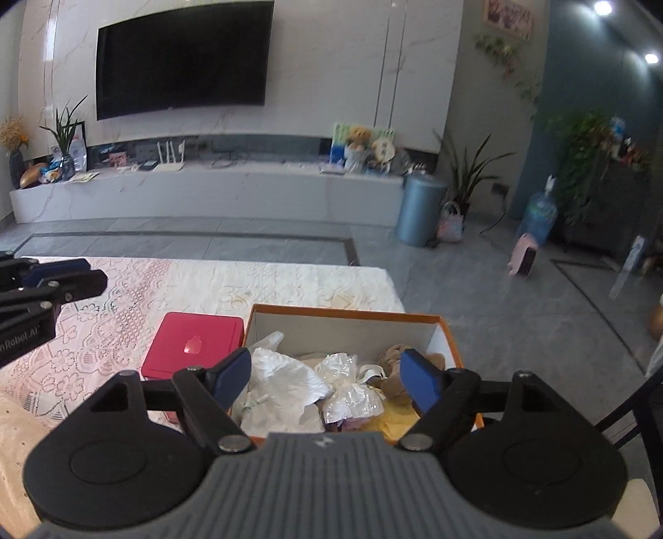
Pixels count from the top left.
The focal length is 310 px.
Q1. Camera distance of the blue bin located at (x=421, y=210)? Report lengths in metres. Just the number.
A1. 1.644

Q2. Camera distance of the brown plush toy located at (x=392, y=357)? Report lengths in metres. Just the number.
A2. 0.443

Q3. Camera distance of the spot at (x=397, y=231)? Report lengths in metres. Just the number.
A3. 1.830

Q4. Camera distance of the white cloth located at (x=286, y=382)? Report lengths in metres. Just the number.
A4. 0.369

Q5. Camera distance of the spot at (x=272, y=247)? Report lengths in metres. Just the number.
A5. 1.606

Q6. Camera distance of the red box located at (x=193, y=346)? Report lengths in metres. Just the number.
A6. 0.353

